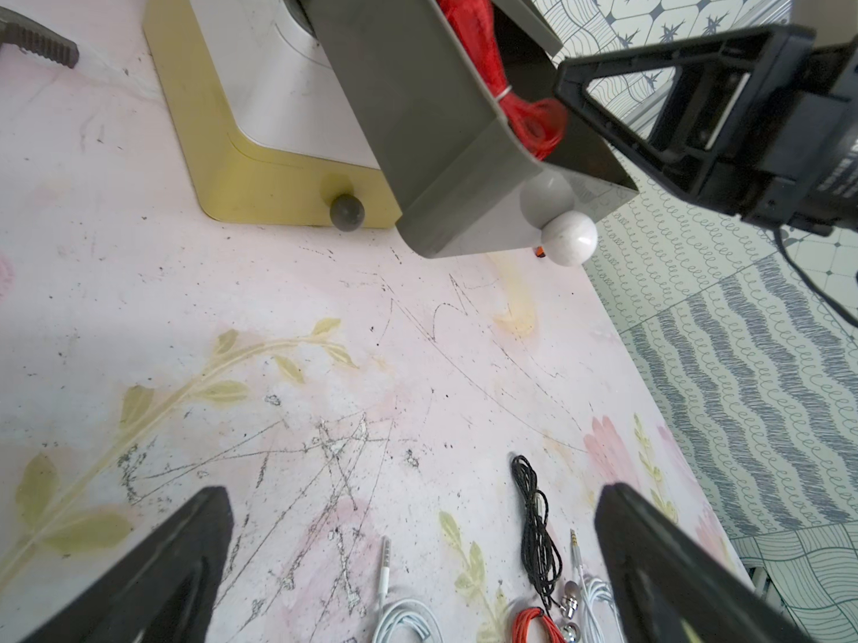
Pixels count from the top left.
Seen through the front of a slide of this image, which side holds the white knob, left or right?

Right

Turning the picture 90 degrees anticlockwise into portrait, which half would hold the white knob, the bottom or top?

Top

